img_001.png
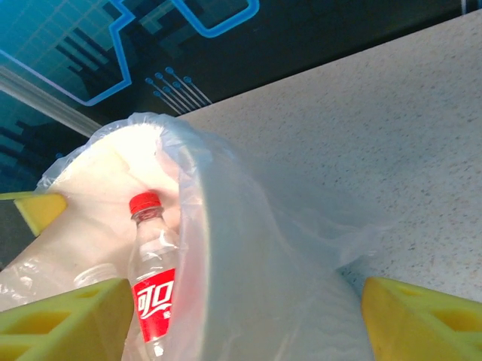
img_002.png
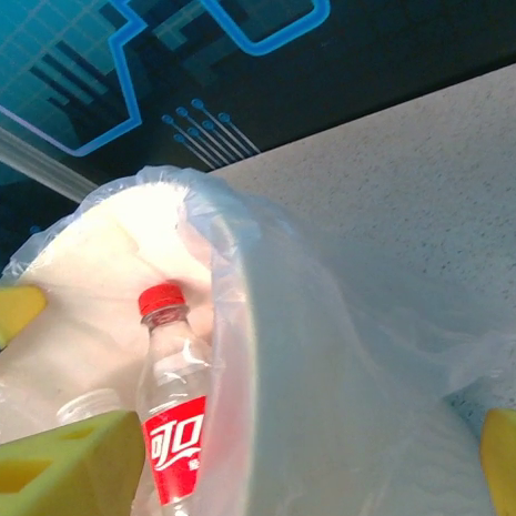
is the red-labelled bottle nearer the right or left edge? left
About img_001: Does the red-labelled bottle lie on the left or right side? left
